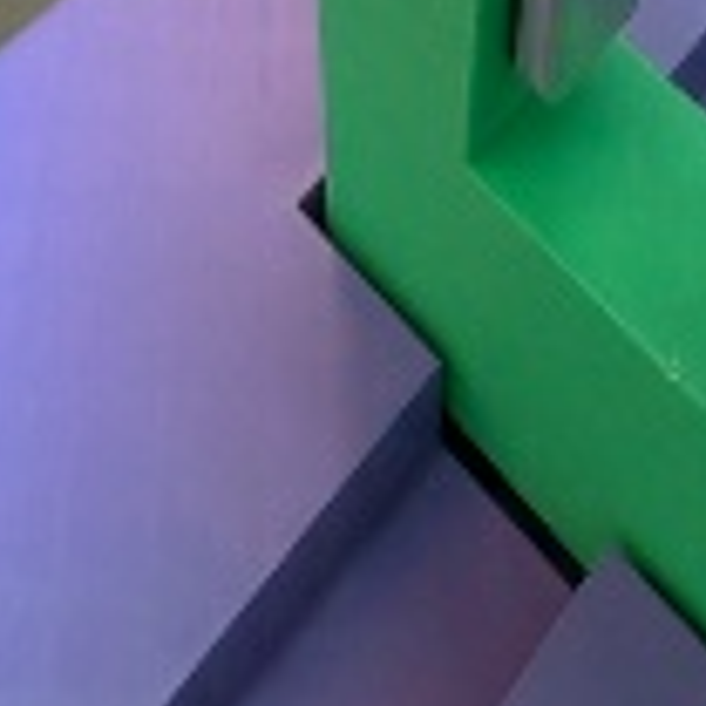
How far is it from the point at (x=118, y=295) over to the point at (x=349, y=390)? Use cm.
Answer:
About 4.2 cm.
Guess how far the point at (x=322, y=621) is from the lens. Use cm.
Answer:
About 17.9 cm.
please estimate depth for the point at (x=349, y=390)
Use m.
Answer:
About 0.173 m.
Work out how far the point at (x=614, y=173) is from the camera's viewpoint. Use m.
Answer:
About 0.146 m.
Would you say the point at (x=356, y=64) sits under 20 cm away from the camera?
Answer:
Yes.
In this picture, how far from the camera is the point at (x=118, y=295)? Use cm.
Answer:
About 18.2 cm.
